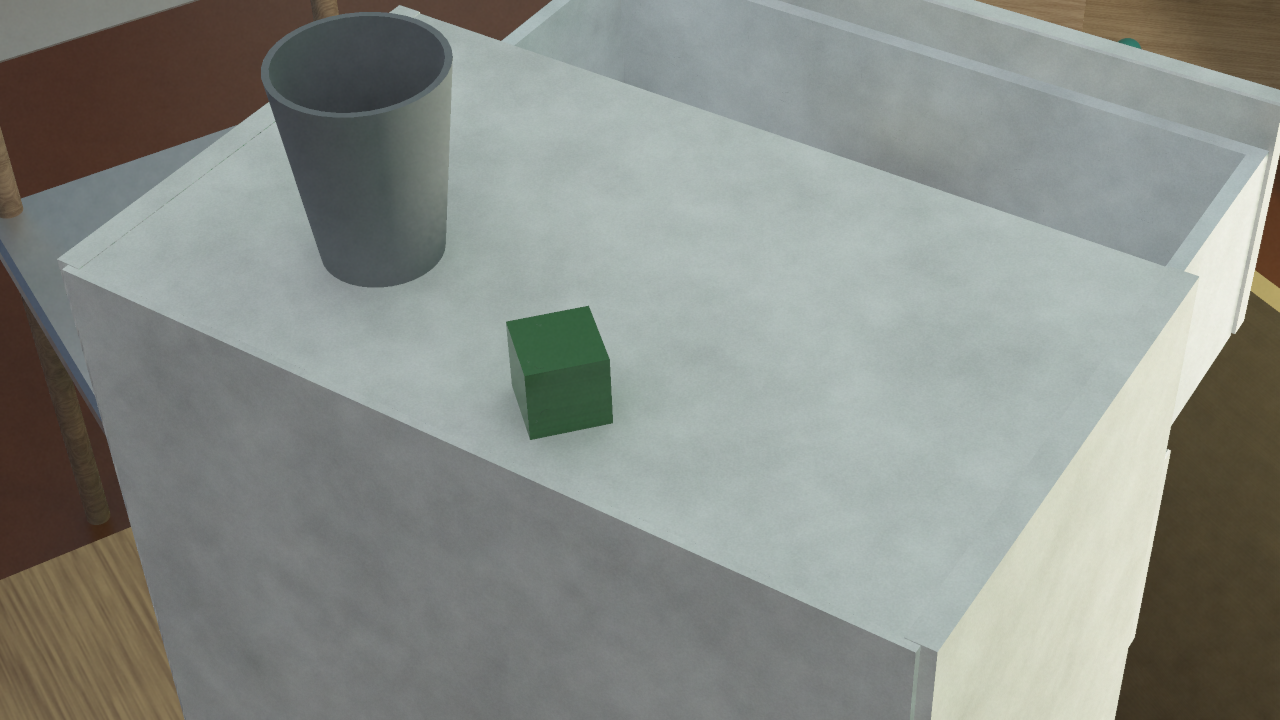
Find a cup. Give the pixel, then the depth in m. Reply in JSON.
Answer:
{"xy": [367, 156], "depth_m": 0.769}

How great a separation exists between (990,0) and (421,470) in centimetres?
235.2

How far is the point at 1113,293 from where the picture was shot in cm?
80.5

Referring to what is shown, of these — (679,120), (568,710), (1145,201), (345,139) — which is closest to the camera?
(345,139)

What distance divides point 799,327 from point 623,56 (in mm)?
370

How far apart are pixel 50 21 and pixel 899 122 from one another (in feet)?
4.173

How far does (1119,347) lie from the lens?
78.0 cm

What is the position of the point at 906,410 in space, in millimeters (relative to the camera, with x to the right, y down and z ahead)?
(98, 19, 758)

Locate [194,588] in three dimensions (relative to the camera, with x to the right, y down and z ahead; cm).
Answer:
(-20.3, 10.4, 93.7)

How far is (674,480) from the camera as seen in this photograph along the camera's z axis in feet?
2.409

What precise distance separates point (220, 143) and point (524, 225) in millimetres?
150

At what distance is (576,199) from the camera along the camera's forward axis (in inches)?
33.94

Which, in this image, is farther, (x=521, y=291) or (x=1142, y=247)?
(x=1142, y=247)

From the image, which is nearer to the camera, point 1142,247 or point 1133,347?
point 1133,347

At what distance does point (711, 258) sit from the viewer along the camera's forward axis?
32.65 inches

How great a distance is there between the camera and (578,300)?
31.97 inches

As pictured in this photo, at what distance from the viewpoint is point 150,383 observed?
0.850 m

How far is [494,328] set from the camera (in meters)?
0.801
